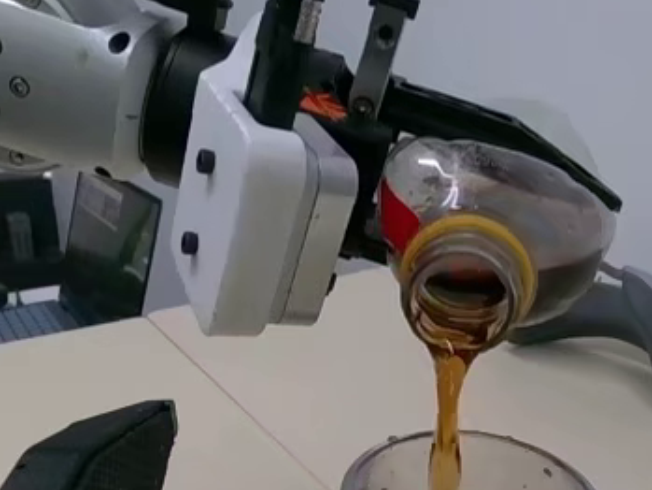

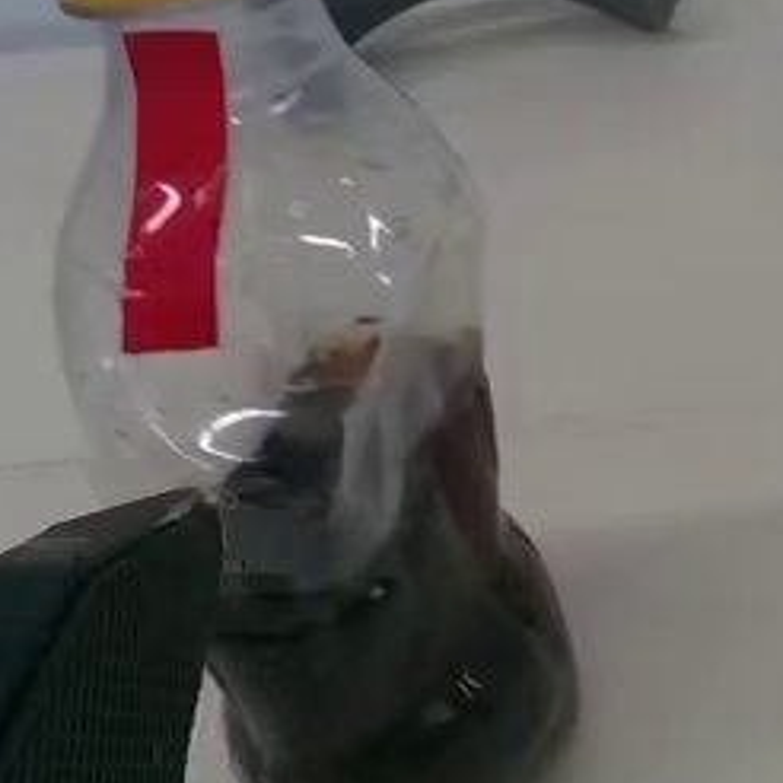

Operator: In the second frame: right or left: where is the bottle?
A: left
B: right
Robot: A: left
